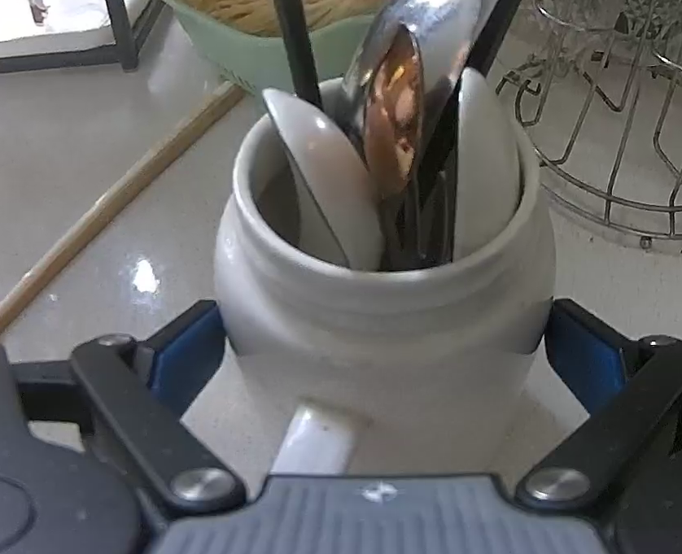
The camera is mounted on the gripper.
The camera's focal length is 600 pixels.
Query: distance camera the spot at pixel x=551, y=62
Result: 34.3 cm
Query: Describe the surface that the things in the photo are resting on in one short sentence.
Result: They are resting on a shiny, pale countertop.
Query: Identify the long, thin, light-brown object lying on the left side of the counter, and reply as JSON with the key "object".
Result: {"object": "wooden stick"}
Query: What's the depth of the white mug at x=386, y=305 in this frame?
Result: 10.0 cm
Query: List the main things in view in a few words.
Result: White pot, spoons and utensils, wooden stick, green basket, wire rack, gripper
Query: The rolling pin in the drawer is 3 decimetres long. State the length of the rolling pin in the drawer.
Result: 3 decimetres
